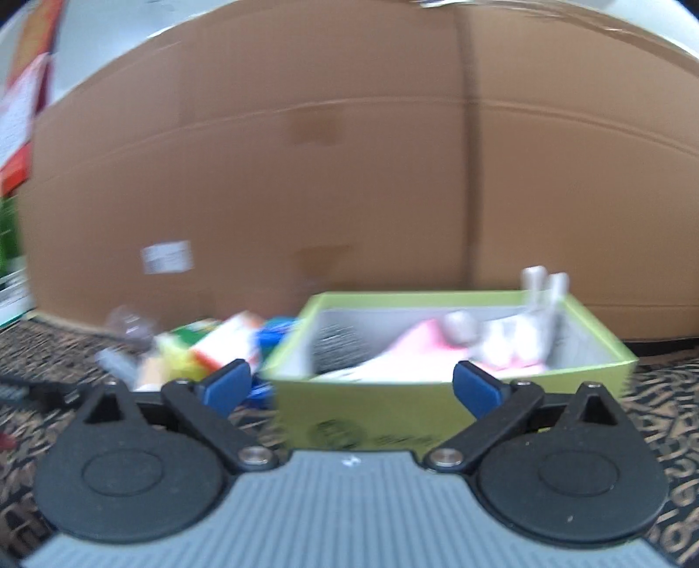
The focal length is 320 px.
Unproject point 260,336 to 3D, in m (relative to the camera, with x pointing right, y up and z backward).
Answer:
(-0.089, -0.052, -0.307)

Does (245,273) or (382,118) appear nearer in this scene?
(382,118)

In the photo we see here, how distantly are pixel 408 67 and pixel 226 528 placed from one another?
36.6 centimetres

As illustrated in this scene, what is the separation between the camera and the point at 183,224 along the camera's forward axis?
380 millimetres

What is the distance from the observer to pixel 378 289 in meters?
0.364

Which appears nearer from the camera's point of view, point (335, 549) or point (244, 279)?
point (335, 549)

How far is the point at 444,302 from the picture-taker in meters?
0.329

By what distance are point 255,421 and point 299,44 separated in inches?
15.85

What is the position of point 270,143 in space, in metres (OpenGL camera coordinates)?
(-0.089, 0.156, -0.330)

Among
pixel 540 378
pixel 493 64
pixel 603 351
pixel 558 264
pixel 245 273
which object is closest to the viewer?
pixel 540 378

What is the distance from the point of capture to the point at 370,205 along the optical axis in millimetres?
336

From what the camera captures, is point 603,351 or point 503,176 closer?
point 603,351

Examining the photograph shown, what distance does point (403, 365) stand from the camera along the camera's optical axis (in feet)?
1.003

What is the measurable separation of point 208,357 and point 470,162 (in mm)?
331

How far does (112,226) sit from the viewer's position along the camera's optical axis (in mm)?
406

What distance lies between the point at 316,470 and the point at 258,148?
0.352 meters

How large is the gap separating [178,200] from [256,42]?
22.5 centimetres

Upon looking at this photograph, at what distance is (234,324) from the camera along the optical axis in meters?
0.363

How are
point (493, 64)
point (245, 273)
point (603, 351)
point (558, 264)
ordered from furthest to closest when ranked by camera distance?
point (245, 273) → point (558, 264) → point (493, 64) → point (603, 351)

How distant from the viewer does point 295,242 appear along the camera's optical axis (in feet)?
1.189

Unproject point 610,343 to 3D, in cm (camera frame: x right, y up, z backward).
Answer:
(22.1, -5.1, -20.5)

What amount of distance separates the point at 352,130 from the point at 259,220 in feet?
0.484

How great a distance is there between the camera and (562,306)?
297 mm
